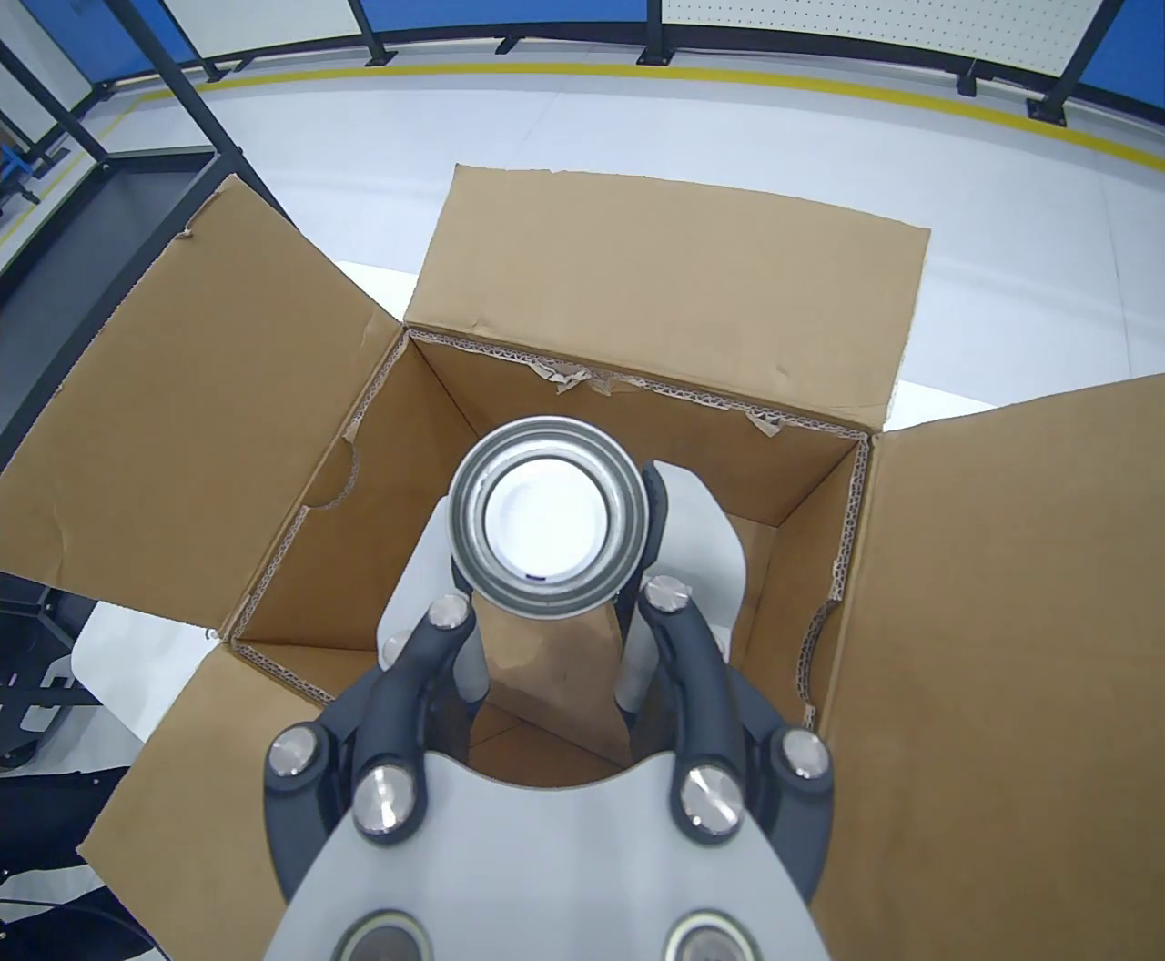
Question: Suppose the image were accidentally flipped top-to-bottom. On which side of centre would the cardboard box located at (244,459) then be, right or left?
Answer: left

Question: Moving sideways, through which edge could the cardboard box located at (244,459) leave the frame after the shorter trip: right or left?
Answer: left

